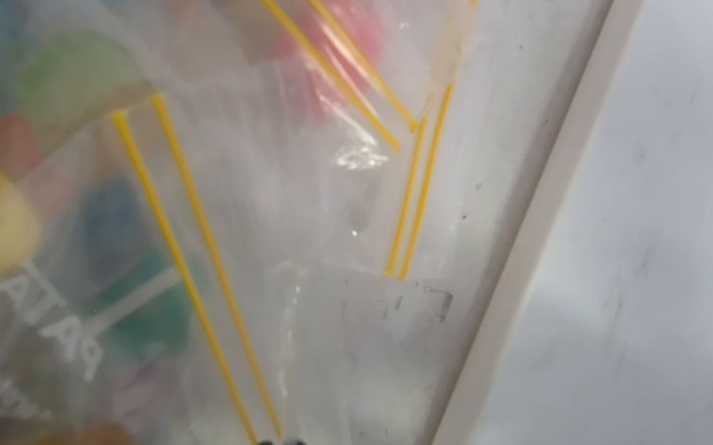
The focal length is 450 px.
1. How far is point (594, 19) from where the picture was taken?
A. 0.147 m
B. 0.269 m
A.
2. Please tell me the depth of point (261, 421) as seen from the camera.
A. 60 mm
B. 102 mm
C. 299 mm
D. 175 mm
B.
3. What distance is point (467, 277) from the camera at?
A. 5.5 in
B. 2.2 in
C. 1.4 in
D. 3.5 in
A.
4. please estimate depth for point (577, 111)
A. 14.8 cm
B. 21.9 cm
A.
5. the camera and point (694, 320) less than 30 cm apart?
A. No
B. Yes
B.
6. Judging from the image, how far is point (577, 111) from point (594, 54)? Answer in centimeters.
1.7 cm
